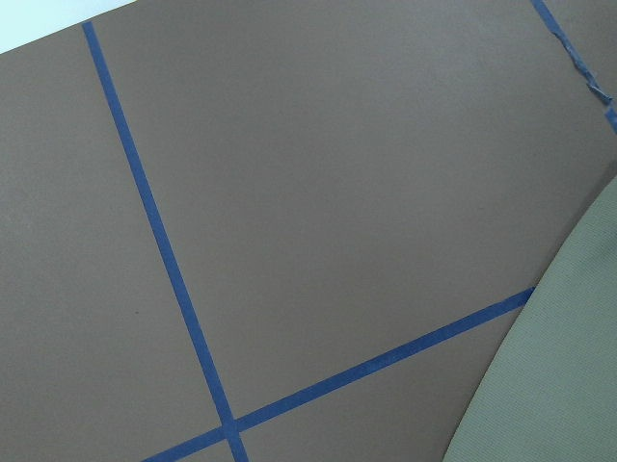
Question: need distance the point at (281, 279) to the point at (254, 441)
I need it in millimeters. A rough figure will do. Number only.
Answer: 125

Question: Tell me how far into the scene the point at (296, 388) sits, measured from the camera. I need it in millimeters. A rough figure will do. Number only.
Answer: 349

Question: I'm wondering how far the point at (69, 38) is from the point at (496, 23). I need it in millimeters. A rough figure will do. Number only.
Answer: 403

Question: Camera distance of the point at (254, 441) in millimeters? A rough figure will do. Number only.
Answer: 342

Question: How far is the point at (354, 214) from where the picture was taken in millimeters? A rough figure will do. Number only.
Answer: 379

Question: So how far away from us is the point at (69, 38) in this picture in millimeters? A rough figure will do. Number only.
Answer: 428

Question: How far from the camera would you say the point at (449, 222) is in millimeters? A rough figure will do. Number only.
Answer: 375

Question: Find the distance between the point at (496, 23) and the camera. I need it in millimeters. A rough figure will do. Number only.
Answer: 415

